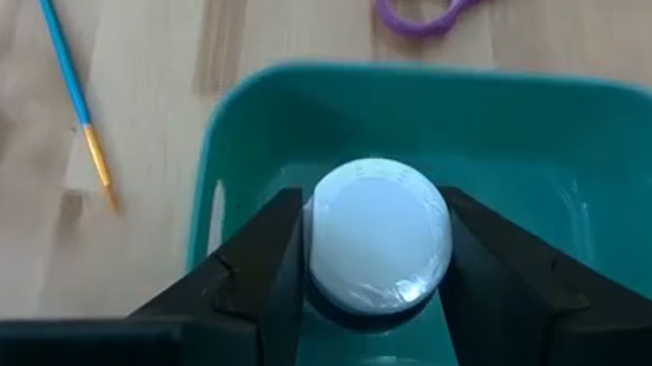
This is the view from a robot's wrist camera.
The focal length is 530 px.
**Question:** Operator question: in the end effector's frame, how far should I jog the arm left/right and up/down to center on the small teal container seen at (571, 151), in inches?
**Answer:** Aligning the claw with the small teal container seen at (571, 151) in the end effector's frame takes 3.3 inches right and 1.0 inches down.

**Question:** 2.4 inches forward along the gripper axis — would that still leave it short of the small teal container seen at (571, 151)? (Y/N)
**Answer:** Y

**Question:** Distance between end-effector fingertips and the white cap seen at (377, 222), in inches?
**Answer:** Distance from the claw tips to the white cap seen at (377, 222) is estimated at 0.8 inches.

